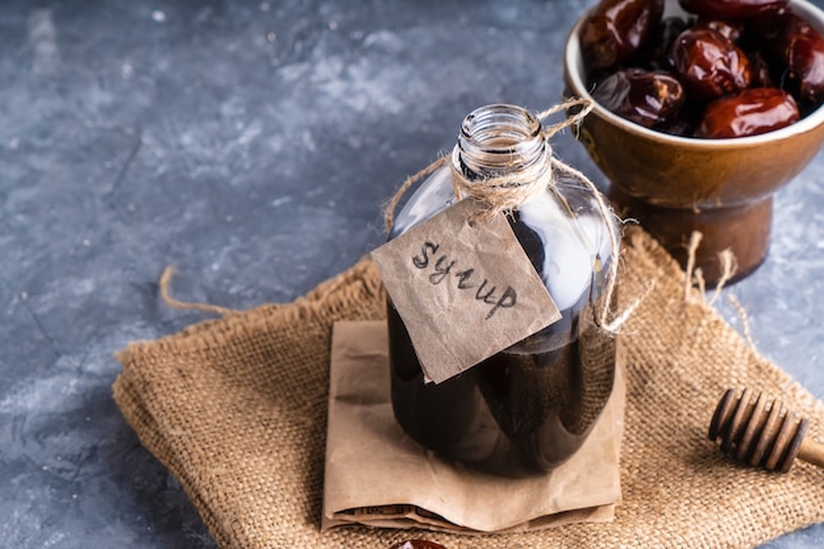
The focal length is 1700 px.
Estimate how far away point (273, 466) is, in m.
0.667
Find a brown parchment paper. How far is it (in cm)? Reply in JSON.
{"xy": [436, 482], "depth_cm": 64.8}
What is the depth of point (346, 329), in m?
0.716
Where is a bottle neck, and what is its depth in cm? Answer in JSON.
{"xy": [500, 144], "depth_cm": 59.4}
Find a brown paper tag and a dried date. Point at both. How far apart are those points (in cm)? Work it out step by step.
Brown paper tag: at (462, 288), depth ~ 59.4 cm
Dried date: at (748, 113), depth ~ 67.5 cm
Gap across the image ~ 13.5 cm
Depth gap = 67.5 - 59.4 = 8.1 cm
Total distance = sqrt(gap across the image**2 + depth gap**2) = sqrt(13.5**2 + 8.1**2) = 15.7 cm
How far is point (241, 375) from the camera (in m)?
0.706
